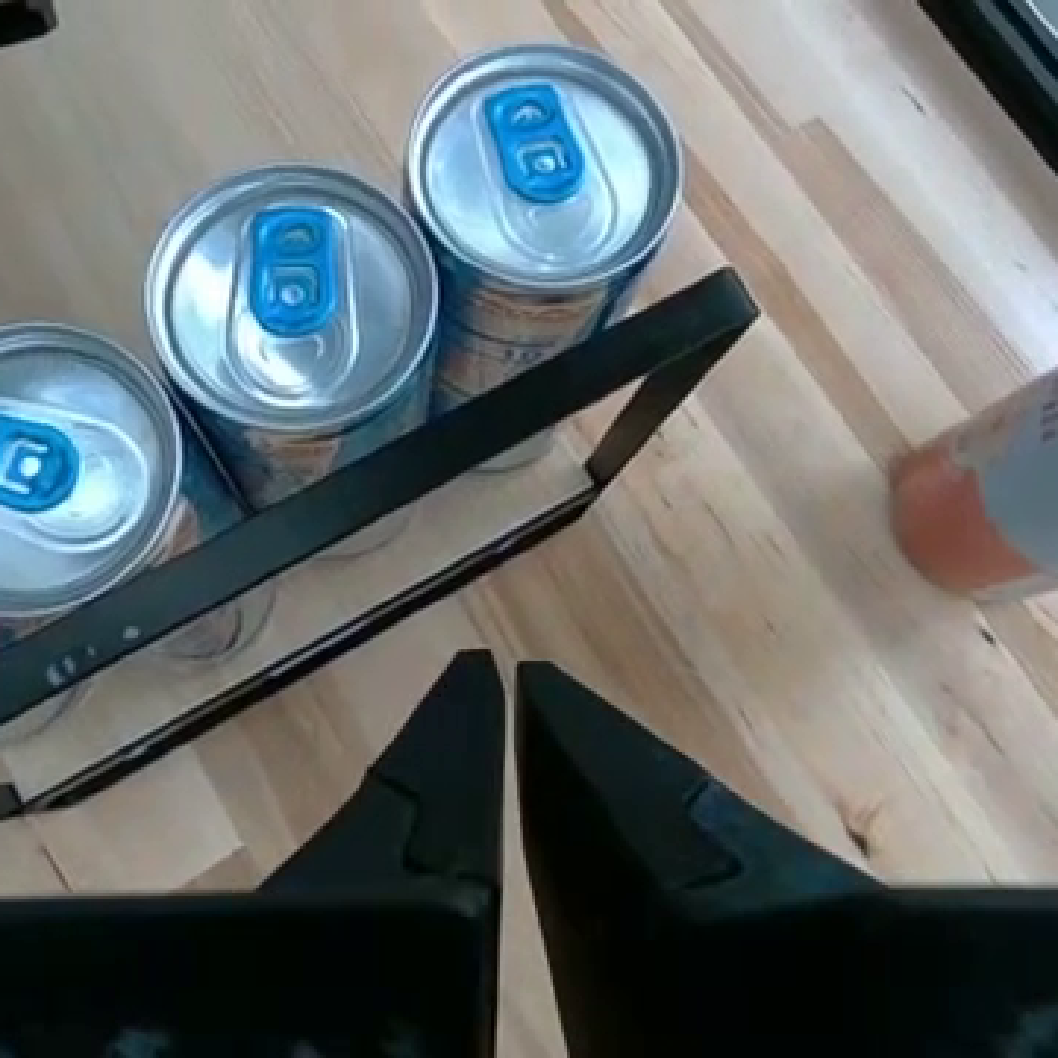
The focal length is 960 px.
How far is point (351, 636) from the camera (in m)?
0.329
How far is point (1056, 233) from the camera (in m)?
0.380
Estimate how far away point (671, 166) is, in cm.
17.8
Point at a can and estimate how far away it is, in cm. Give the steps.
Location: (292, 289)
Edges: (171, 384), (424, 247)
Span in the image = sqrt((424 - 171)^2 + (384 - 247)^2) = 288 px
Real span ≈ 5.1 cm
Distance from the camera = focal length * real span / span in the image = 960 * 5.1 / 288 = 17.0 cm
